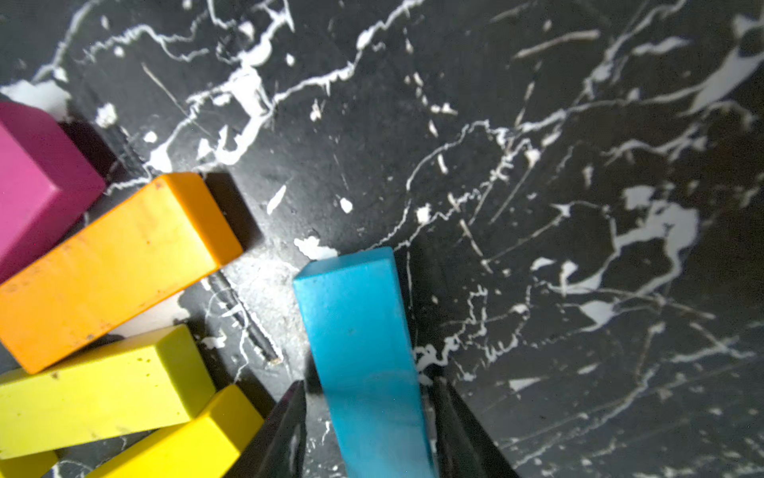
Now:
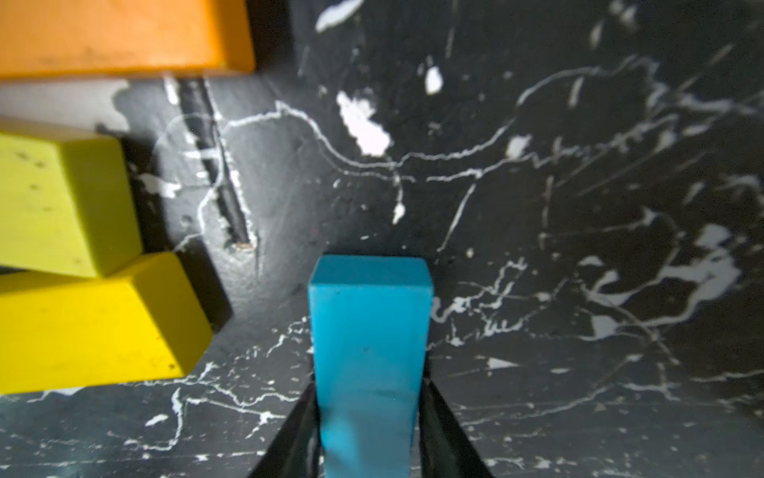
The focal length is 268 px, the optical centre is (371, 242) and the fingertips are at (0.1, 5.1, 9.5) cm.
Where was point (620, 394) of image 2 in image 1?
[676, 371]
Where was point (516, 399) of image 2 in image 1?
[564, 414]
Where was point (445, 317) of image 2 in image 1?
[445, 359]
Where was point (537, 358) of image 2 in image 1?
[555, 365]
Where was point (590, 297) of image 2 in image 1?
[564, 291]
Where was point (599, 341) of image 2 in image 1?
[606, 327]
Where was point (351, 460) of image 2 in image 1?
out of view
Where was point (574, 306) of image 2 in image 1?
[555, 304]
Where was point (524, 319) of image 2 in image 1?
[516, 334]
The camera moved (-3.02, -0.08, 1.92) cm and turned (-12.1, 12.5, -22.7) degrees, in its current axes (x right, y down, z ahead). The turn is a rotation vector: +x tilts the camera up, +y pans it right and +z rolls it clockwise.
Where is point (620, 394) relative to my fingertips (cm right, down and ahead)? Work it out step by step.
In image 1: (676, 371)
Lens distortion: small
With the camera's turn undone = (676, 371) rotated by (12.1, -12.5, 22.7) degrees = (506, 363)
Shift in x = 506 - 620 = -114 px
Pixels from centre = 506 - 371 = 135 px
Depth = (focal length × move right - pixels from centre × move ahead) / shift = (268 × (-3.02) - 135 × 1.92) / (-114) = (-809.36 - 259.2) / (-114) = -1068.56 / (-114) = 9.4 cm
Right of the camera ≈ 8.8 cm
Down from the camera ≈ 5.0 cm
From the fingertips = (right, down, depth) - fingertips = (8.8, 5.0, 9.4) - (0.1, 5.1, 9.5) = (8.7, -0.1, -0.1) cm
If I closed now, would that point be between the fingertips? no
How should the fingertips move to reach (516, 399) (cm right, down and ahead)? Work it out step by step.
In image 1: (564, 414)
Lens distortion: small
With the camera's turn undone = (564, 414) rotated by (12.1, -12.5, 22.7) degrees = (419, 370)
Shift in x = 419 - 516 = -97 px
Pixels from centre = 419 - 371 = 48 px
Depth = (focal length × move right - pixels from centre × move ahead) / shift = (268 × (-3.02) - 48 × 1.92) / (-97) = (-809.36 - 92.16) / (-97) = -901.52 / (-97) = 9.3 cm
Right of the camera ≈ 5.1 cm
Down from the camera ≈ 5.1 cm
From the fingertips = (right, down, depth) - fingertips = (5.1, 5.1, 9.3) - (0.1, 5.1, 9.5) = (5.0, 0.0, -0.2) cm
If I closed now, would that point be between the fingertips? no
